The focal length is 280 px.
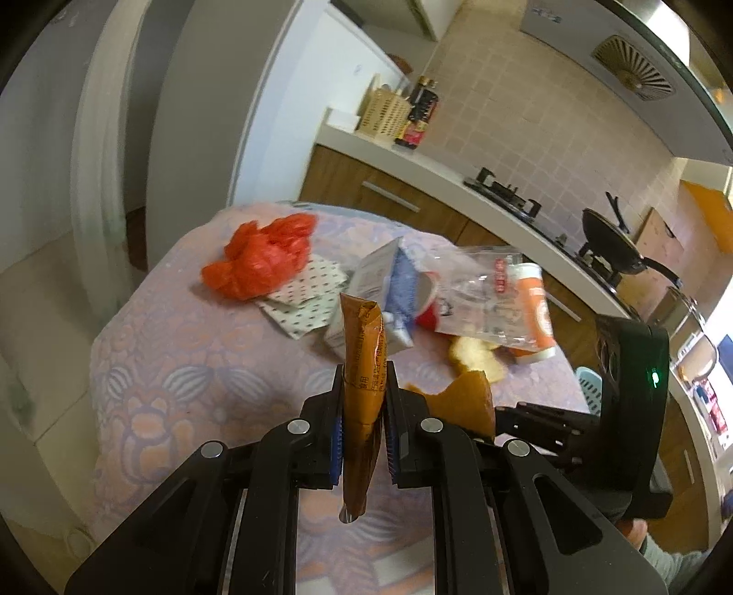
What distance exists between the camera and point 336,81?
47.3 centimetres

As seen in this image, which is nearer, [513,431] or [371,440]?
[371,440]

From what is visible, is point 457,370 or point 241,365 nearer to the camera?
point 241,365

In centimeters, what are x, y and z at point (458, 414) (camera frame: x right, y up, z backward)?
(5.6, -6.9, -15.8)

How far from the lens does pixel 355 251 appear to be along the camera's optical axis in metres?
0.356

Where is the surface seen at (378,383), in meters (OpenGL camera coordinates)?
(0.004, -0.027, -0.092)

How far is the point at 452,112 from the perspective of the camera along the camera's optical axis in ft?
2.927

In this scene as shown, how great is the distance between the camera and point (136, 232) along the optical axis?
110.9cm

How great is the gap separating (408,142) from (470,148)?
0.920ft

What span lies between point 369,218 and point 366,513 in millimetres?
427

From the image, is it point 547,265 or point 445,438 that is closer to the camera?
point 445,438

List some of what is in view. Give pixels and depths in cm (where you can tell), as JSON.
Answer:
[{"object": "light blue basket", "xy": [589, 387], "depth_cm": 55.0}, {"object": "kitchen counter", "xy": [440, 170]}, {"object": "orange snack wrapper", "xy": [364, 366], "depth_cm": 9.0}]

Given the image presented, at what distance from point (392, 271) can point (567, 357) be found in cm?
66.4

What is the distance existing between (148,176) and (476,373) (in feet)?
2.603

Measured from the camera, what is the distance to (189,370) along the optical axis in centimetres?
15.6

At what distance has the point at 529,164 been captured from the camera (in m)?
0.878

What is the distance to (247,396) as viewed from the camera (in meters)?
0.165

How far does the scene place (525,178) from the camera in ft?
2.996
